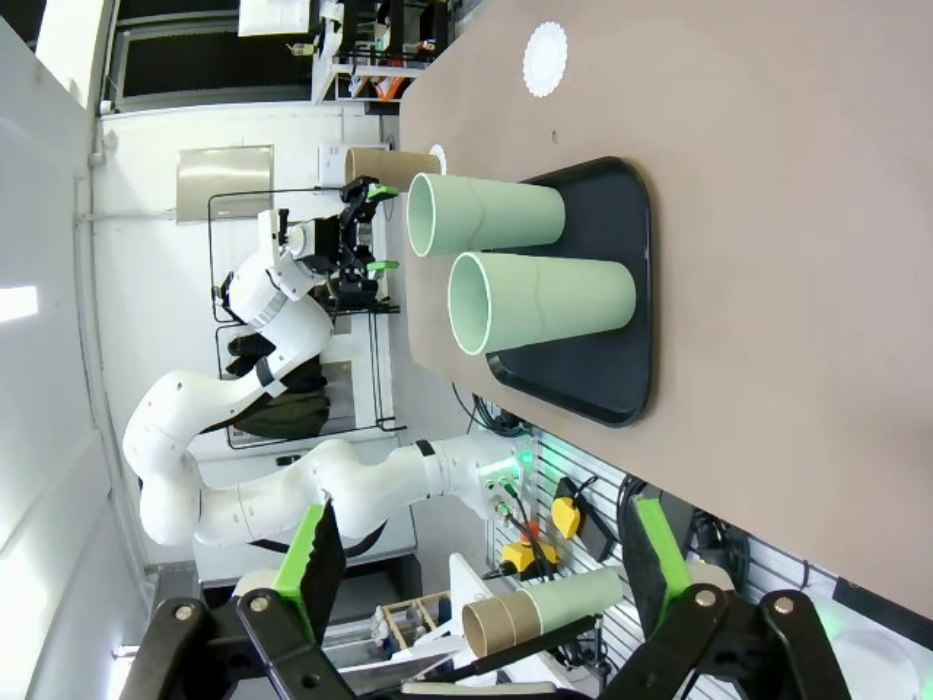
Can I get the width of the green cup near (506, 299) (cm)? Approx. 7.1 cm
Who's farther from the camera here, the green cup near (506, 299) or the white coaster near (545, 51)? The white coaster
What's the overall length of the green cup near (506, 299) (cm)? Approx. 17.2 cm
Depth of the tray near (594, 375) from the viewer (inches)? Approx. 21.8 in
